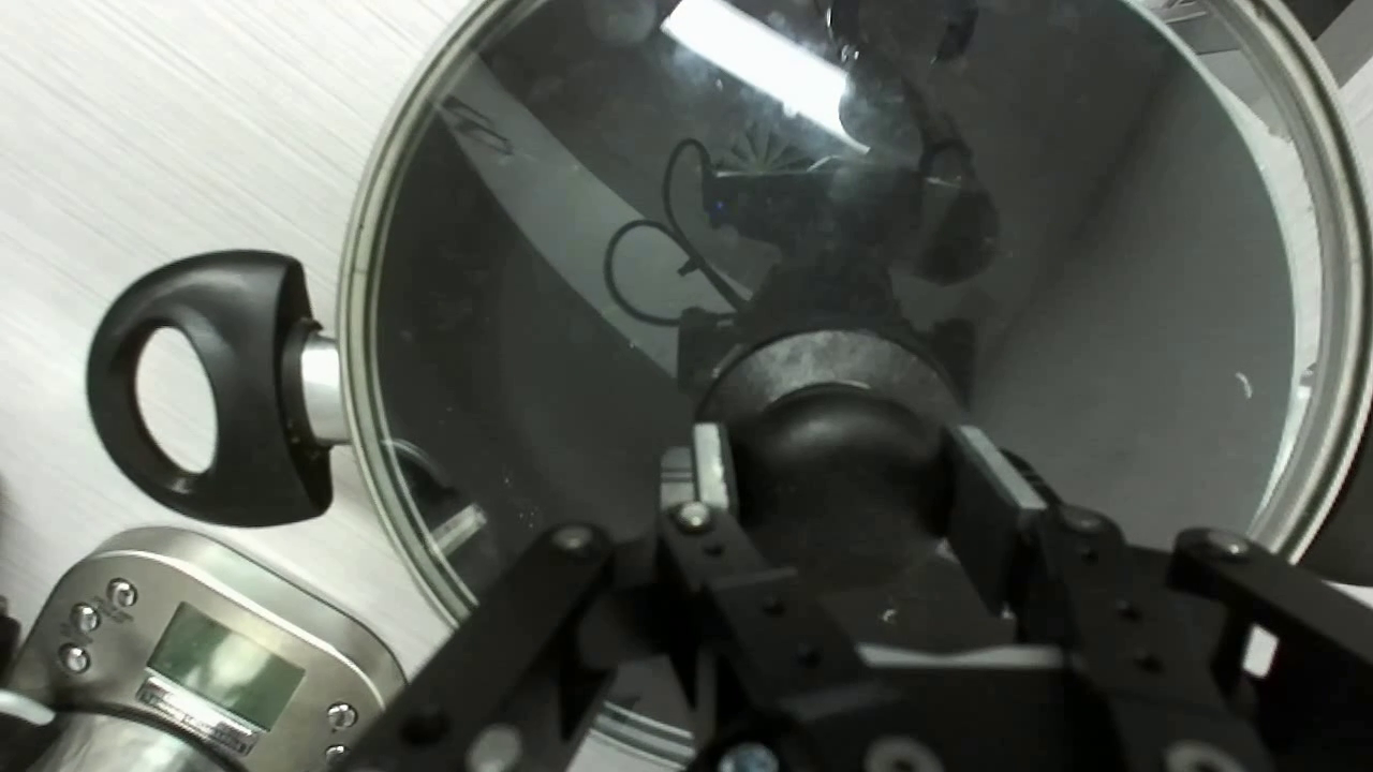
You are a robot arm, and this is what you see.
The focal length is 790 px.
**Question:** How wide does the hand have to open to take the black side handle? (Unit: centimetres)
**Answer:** 7.0

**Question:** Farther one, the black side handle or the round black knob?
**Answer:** black side handle

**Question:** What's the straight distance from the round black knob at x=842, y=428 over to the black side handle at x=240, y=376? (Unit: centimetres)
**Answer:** 16.4

